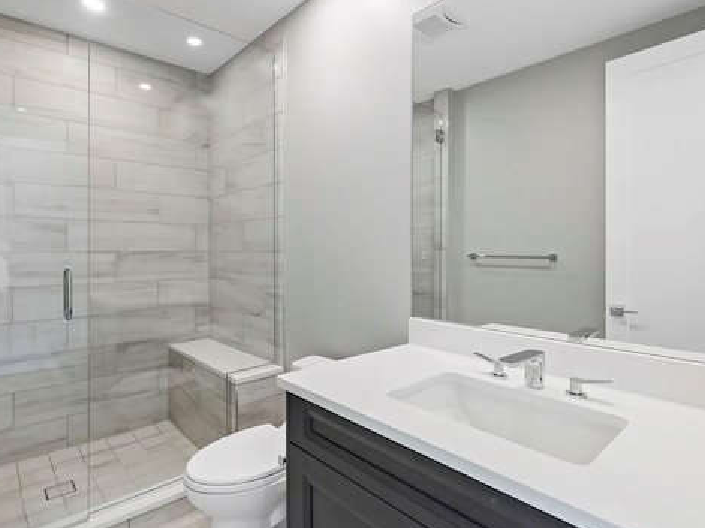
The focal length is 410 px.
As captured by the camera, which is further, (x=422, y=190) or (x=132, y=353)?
(x=132, y=353)

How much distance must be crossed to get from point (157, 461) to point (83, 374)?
2.12ft

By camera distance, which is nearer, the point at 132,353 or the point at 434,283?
the point at 434,283

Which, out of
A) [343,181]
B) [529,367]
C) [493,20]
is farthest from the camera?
[343,181]

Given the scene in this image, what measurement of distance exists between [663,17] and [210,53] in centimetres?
220

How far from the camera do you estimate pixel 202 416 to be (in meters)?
2.29

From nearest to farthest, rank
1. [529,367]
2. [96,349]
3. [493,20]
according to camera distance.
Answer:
[529,367]
[493,20]
[96,349]

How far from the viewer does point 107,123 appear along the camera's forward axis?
2336mm

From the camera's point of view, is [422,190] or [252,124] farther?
[252,124]

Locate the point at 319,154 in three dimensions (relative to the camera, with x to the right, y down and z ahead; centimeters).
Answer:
(-16, -53, 199)

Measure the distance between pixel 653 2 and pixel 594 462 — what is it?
1076 mm

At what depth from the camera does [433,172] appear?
5.00 ft

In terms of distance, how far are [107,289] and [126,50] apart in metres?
1.38

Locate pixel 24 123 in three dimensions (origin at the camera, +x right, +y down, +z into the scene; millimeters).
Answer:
(-1674, -717, 1998)

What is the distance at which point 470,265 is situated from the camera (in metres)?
1.43

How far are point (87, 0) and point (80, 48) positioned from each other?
0.32 meters

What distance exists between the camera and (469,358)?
1362 millimetres

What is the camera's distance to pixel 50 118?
2.07 metres

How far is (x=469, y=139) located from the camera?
142 centimetres

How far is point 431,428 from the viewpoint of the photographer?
801 mm

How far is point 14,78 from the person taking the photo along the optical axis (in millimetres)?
1988

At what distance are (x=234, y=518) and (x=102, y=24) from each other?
8.00ft

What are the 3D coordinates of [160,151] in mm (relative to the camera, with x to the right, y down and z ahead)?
(-1214, -708, 2529)
